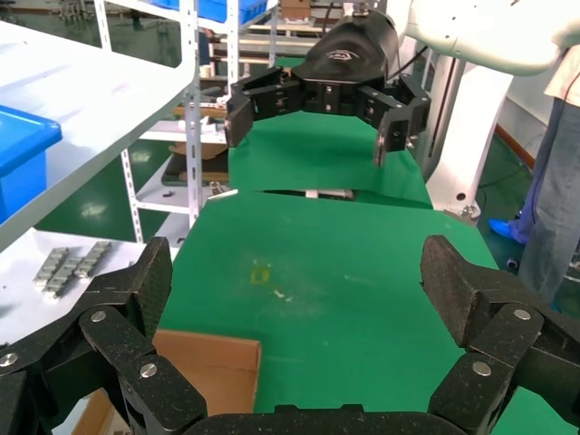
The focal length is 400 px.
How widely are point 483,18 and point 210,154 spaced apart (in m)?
1.364

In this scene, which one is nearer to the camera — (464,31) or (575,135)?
(464,31)

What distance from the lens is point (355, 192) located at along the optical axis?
1.469m

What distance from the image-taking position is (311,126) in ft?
4.800

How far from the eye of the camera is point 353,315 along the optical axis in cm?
63.4

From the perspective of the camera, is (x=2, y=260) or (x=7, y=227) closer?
(x=7, y=227)

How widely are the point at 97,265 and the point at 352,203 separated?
1.975 ft

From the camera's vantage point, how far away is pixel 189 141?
31.37 inches

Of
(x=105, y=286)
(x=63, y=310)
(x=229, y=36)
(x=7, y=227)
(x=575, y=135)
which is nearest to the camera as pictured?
(x=105, y=286)

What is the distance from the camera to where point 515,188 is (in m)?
3.121

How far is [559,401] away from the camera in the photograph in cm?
10.4

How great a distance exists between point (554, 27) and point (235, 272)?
0.572 m

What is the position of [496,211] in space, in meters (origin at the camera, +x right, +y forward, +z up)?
(1.412, 2.780, 0.040)

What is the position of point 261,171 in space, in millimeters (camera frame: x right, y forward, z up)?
(-109, 1470, 170)

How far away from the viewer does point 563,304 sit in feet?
6.763

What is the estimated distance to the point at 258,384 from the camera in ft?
1.676

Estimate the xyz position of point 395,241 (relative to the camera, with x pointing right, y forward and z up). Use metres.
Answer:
(0.216, 0.826, -0.050)

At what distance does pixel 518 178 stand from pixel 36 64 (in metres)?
3.522

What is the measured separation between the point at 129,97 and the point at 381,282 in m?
0.520

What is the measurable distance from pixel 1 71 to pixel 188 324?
46.7cm

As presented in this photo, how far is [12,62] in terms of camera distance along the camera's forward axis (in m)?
0.589

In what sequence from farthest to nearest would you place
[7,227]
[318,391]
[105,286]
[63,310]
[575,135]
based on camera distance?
[575,135] > [63,310] > [318,391] > [7,227] > [105,286]

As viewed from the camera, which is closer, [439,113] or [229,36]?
[229,36]
